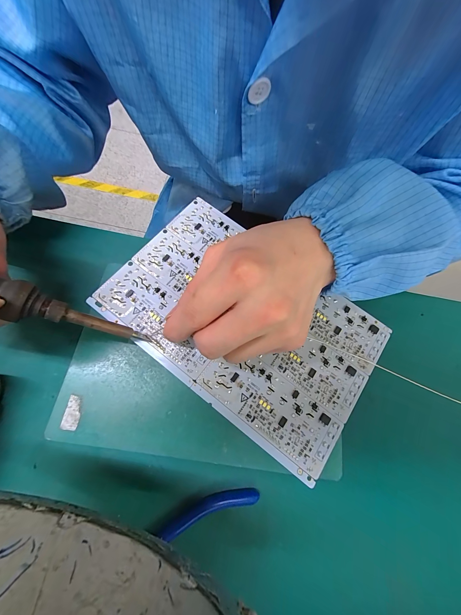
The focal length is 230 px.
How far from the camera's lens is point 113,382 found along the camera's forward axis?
0.590 ft

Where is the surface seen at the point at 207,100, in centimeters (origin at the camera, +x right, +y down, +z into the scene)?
(-2.1, -18.7, 20.6)

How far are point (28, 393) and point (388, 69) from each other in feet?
1.189

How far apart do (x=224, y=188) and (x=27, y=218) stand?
21.1 centimetres

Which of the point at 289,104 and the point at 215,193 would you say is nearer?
the point at 289,104

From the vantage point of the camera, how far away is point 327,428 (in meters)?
0.163

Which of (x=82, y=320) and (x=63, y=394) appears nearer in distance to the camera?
(x=82, y=320)

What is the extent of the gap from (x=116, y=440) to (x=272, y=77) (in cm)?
31.1

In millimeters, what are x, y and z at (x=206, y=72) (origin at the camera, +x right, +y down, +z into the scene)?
(-20, -194, 188)

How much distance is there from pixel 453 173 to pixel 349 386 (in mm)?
209

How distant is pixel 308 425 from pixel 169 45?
12.47 inches

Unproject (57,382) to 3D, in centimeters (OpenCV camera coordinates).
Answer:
(-13.7, 5.9, 18.0)

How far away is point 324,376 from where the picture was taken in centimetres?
17.5

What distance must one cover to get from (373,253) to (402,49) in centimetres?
14.1

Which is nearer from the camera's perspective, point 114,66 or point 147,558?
point 147,558

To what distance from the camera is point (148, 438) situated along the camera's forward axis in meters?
0.168

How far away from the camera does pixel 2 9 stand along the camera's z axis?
0.179 metres

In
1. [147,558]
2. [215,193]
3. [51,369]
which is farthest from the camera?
[215,193]

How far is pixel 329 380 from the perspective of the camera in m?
0.174

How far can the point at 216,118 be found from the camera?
21.4cm

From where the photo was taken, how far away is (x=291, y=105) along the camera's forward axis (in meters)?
0.209

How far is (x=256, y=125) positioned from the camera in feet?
0.733

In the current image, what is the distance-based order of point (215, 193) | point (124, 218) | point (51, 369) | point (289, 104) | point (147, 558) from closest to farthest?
point (147, 558) < point (51, 369) < point (289, 104) < point (215, 193) < point (124, 218)
